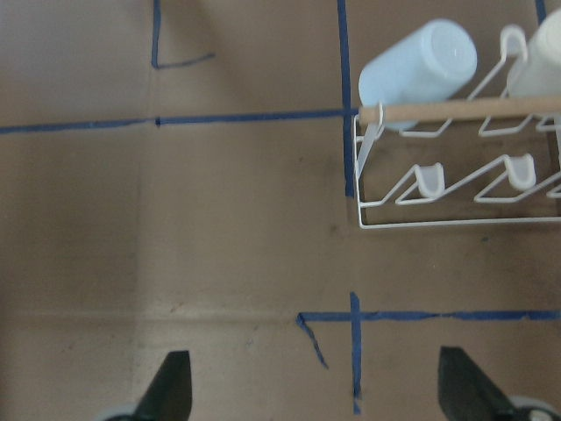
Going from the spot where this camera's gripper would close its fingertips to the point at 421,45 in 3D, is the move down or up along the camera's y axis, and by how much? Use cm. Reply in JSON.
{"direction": "up", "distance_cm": 19.1}

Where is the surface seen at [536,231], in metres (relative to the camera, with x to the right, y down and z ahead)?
(0.277, 0.022, 0.443)

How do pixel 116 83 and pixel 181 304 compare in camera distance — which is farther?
pixel 116 83

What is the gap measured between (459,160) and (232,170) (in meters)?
0.262

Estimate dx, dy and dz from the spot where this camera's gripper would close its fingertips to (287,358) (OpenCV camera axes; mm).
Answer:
(-6, 104, 287)

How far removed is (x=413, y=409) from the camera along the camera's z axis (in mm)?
427

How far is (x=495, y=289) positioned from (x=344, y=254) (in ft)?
0.541

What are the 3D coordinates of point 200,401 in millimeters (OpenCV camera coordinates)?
(-91, 210, 449)

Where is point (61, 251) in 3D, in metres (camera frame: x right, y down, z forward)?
(-0.267, 0.049, 0.493)

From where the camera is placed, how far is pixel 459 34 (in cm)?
33.4

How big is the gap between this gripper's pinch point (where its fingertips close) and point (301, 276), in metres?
0.300

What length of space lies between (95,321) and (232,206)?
20.8cm

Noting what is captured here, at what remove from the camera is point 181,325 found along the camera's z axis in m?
0.465

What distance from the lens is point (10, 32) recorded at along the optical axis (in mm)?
553

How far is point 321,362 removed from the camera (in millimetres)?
443

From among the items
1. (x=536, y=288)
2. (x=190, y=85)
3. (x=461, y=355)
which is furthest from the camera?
(x=190, y=85)

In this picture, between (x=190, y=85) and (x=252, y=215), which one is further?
(x=190, y=85)

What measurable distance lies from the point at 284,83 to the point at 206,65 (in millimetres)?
103

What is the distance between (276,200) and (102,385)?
0.948 ft

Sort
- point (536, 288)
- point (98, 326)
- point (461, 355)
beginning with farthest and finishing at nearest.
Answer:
point (98, 326) > point (536, 288) > point (461, 355)

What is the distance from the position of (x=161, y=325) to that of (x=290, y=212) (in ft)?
0.644

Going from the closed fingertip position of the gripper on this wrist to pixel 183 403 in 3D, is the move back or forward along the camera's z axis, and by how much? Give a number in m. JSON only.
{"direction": "back", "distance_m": 0.025}

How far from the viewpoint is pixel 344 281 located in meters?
0.455

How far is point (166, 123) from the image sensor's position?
507 millimetres

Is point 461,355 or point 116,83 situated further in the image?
point 116,83

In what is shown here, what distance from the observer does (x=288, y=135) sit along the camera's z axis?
48.9 centimetres

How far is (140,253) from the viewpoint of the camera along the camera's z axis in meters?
0.483
